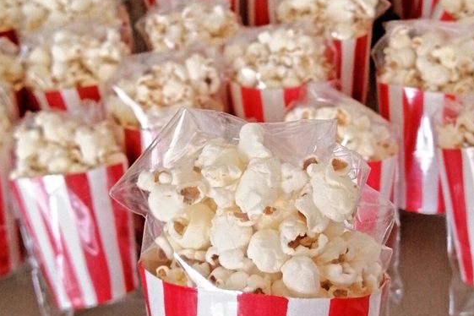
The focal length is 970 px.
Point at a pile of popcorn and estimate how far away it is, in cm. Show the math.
Location: (261, 221)
Opposite edges: (140, 187), (378, 254)
Size in the image = sqrt((378 - 140)^2 + (254 - 187)^2) = 247 px
True size: about 7.1 cm
Distance = focal length * true size / size in the image = 970 * 7.1 / 247 = 27.9 cm
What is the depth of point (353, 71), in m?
0.516
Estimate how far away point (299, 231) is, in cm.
27.3
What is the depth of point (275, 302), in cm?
27.2
